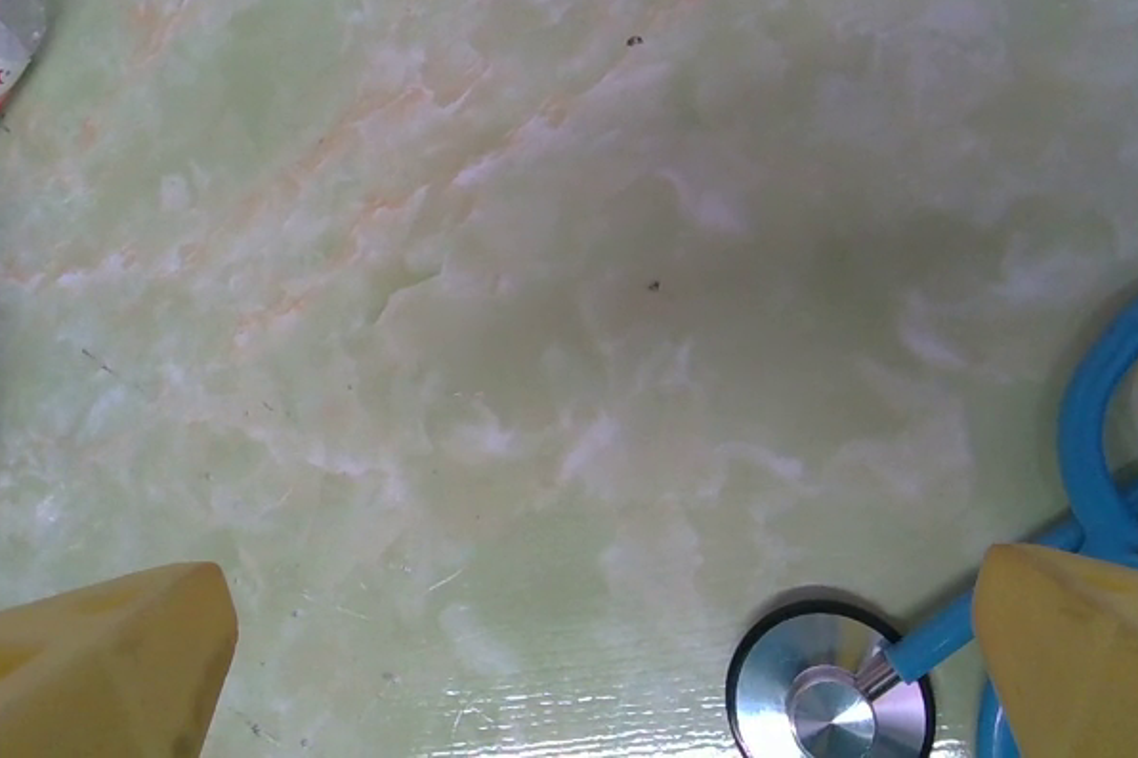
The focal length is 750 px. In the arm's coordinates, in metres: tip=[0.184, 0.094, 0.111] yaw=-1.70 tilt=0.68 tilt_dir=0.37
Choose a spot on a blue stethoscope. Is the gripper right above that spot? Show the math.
Blue stethoscope: pixel (831, 707)
Spot straight below the gripper: (749, 500)
Gap right in the image: about 0.018 m
Gap up in the image: about -0.043 m
Image right, in the arm's axes = (cos(yaw), sin(yaw)) = (cos(-1.70), sin(-1.70)) = (-0.129, -0.992)
Image up, in the arm's axes = (-sin(yaw), cos(yaw)) = (0.992, -0.129)
Move = gap right * image right + gap up * image up = 0.018 * (-0.129, -0.992) + (-0.043) * (0.992, -0.129) = (-0.045, -0.012) m
Goal = tip + move = (0.184, 0.094) + (-0.045, -0.012) = (0.139, 0.082) m
Distance to move = sqrt((-0.045)^2 + (-0.012)^2) = 0.047 m
Lined up (within 0.02 m)? 0.047 >= 0.02, so no
